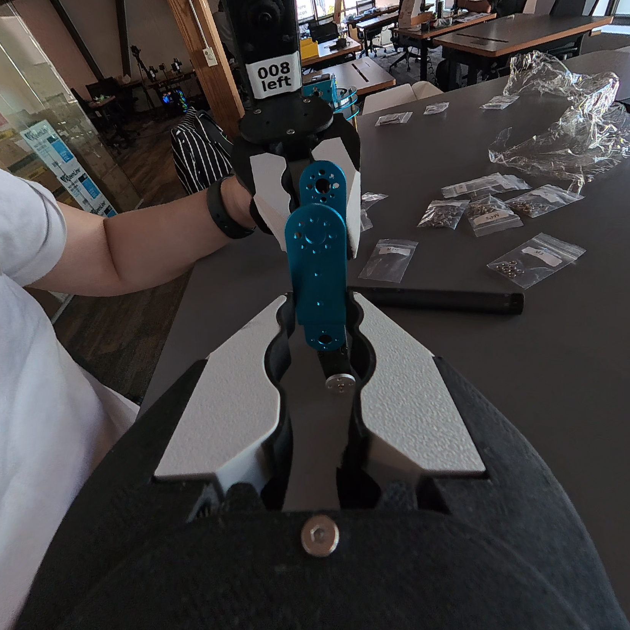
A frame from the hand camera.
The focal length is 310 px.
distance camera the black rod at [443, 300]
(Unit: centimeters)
23.3 cm
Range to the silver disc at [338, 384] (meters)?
0.204 m
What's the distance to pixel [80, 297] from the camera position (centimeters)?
261.6 cm
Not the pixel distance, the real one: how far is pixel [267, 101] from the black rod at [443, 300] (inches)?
8.3 in
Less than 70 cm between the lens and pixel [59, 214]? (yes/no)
yes
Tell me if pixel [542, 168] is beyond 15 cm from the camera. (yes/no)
yes
